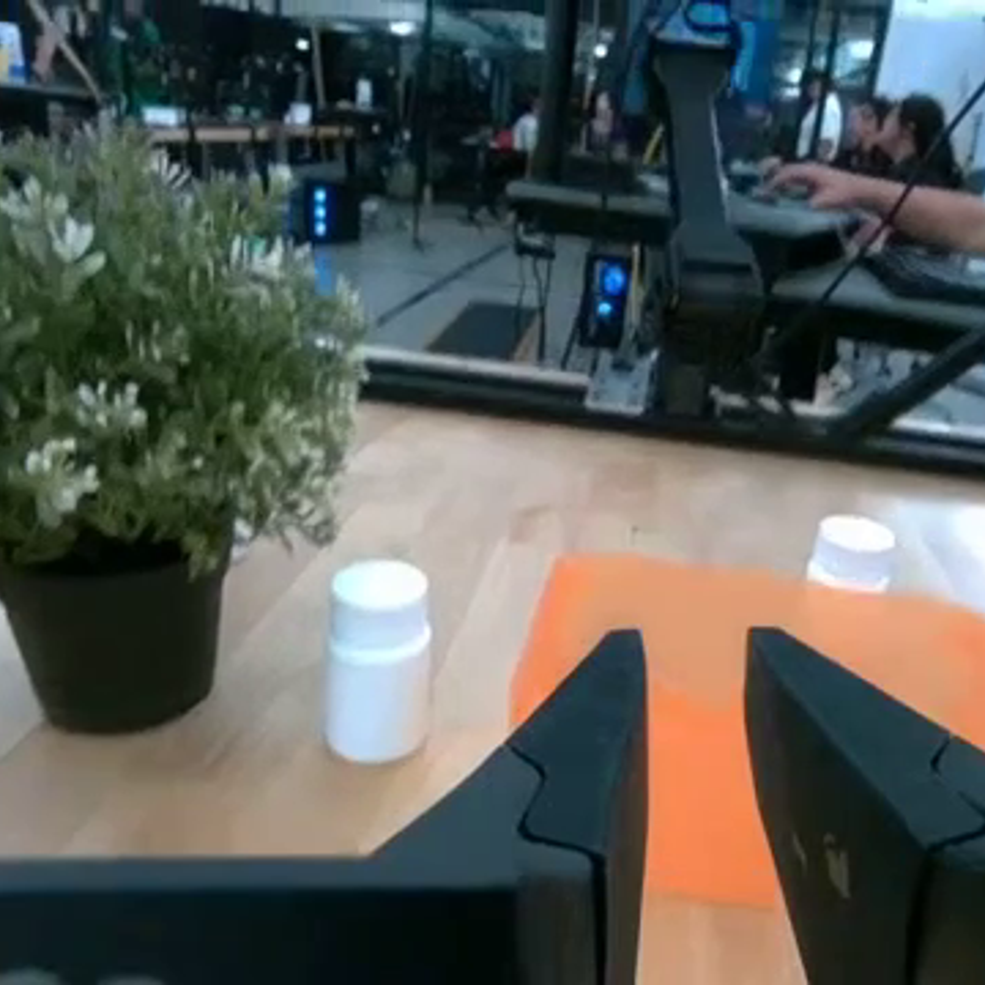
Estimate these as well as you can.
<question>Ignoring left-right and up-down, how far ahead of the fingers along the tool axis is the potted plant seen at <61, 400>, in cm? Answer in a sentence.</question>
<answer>The forward distance from the fingertips along the gripper's pointing direction to the potted plant seen at <61, 400> is 14 cm.</answer>
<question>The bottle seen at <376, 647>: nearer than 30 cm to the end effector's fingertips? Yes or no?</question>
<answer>Yes</answer>
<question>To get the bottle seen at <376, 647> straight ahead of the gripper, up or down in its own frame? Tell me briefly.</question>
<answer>You'd move down.</answer>
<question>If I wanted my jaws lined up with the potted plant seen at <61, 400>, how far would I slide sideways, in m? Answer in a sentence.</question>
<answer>The left-right offset of the potted plant seen at <61, 400> with respect to the end effector is 0.16 m to the left.</answer>
